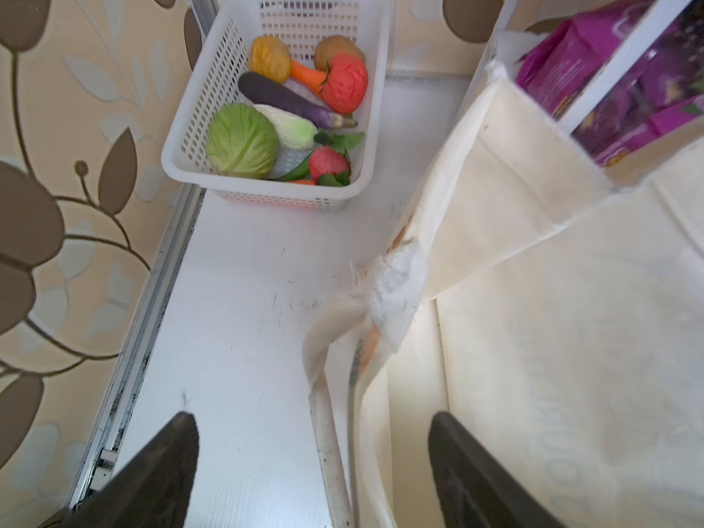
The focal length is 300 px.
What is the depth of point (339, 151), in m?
0.399
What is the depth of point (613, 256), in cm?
17.4
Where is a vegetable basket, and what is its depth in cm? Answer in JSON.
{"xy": [302, 18], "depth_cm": 49.6}
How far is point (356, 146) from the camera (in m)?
0.409
